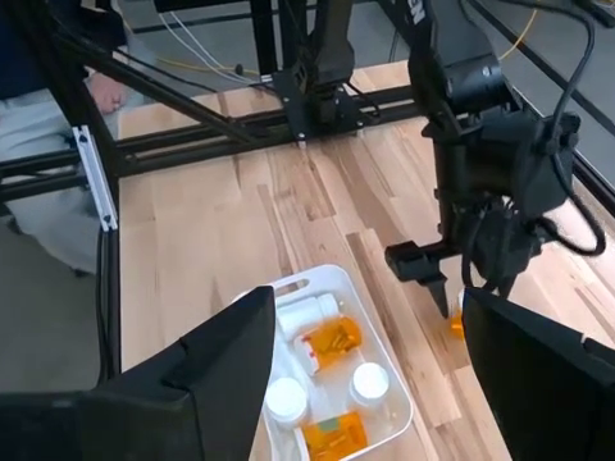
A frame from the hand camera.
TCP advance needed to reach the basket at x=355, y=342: 323 mm
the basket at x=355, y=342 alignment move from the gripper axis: 14 mm right and 243 mm down
